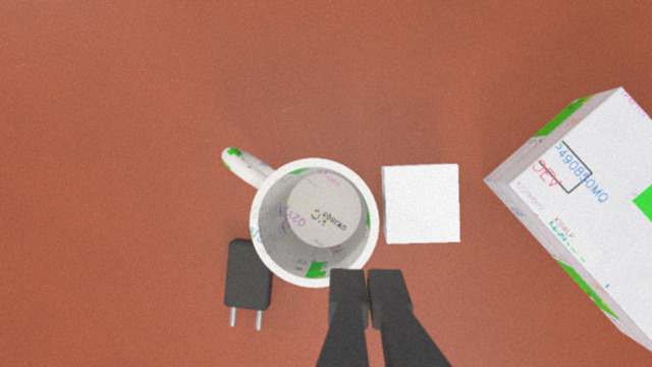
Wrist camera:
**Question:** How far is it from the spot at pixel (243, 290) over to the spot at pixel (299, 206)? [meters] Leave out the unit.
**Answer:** 0.070

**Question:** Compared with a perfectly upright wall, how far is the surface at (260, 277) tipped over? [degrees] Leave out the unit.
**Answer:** 90

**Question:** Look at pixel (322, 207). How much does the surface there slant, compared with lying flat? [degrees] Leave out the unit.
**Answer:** 0

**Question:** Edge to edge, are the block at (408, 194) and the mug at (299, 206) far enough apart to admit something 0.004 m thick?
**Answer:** yes

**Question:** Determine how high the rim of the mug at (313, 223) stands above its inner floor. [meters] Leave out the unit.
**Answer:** 0.066

